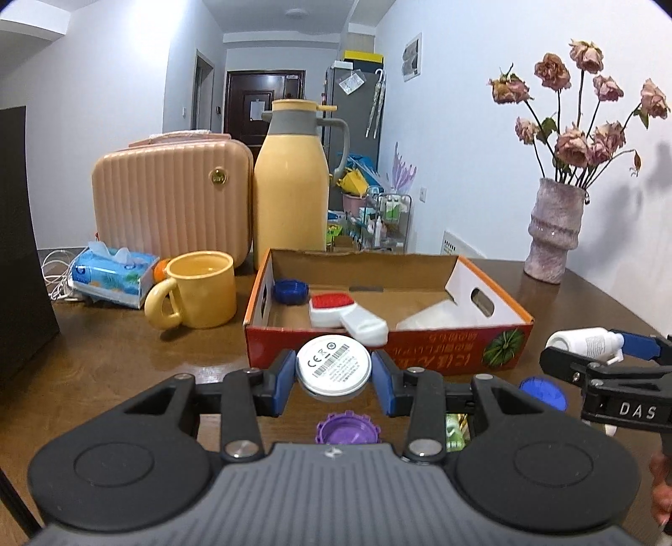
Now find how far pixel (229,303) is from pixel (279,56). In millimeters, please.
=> 4728 mm.
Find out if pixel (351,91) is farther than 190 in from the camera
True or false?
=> False.
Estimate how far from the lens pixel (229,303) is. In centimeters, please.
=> 41.2 cm.
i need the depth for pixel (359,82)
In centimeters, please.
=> 262.0 cm.
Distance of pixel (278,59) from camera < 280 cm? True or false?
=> False.
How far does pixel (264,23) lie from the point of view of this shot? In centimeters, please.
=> 305.3 cm.
